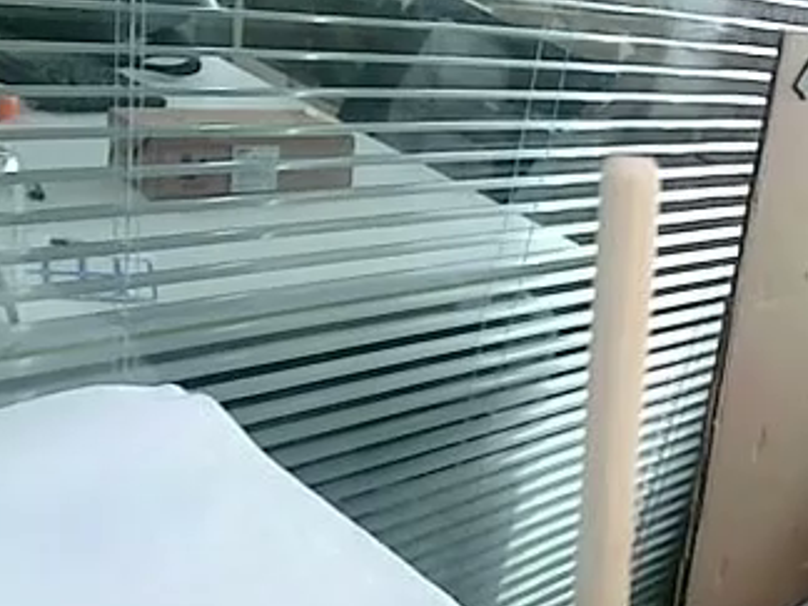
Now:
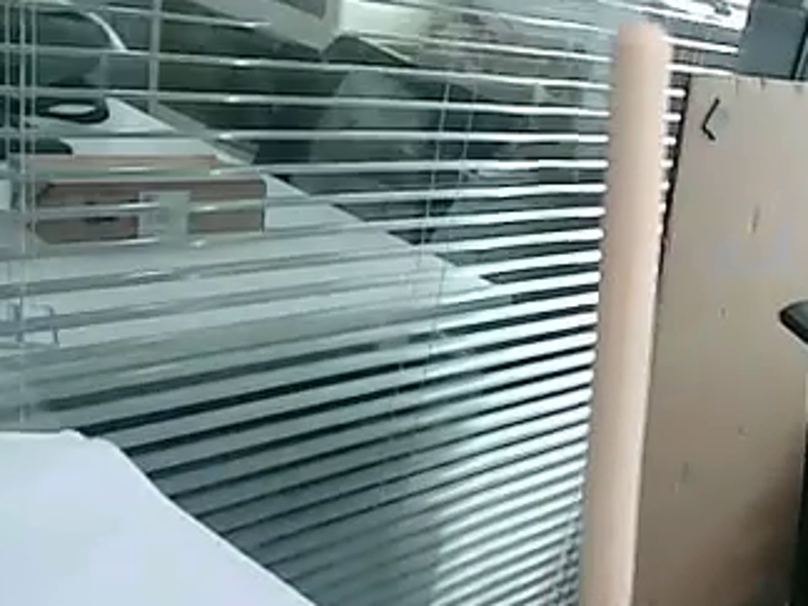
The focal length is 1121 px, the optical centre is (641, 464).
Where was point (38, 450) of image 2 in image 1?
[141, 403]
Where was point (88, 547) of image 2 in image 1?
[185, 496]
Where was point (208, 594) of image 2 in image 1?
[298, 546]
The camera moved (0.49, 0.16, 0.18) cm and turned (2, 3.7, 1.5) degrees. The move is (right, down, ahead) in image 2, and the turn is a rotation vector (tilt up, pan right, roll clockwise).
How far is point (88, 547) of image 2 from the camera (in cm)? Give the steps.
Same point in image 1: (185, 496)
Lens distortion: small
With the camera's turn undone = (185, 496) rotated by (-2, -3.7, -1.5) degrees = (99, 550)
Disparity in x = 99 − 88 = 11 px
Pixels from centre = 99 − 641 = -542 px
Depth = (focal length × move right − pixels from centre × move ahead) ÷ disparity = (1121 × 0.49 − (-542) × 0.18) ÷ 11 = (549.29 − (-97.56)) ÷ 11 = 646.85 ÷ 11 = 58.8 cm
